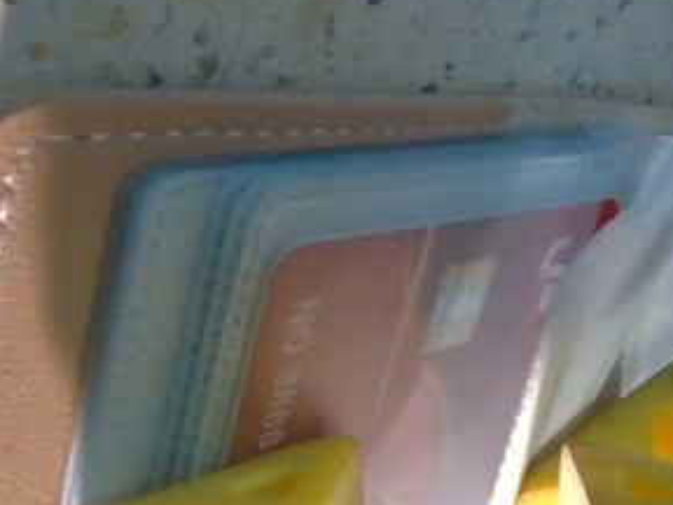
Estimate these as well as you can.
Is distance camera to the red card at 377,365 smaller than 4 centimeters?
No
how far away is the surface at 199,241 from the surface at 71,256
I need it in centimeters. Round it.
1
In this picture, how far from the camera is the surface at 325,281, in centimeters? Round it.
9
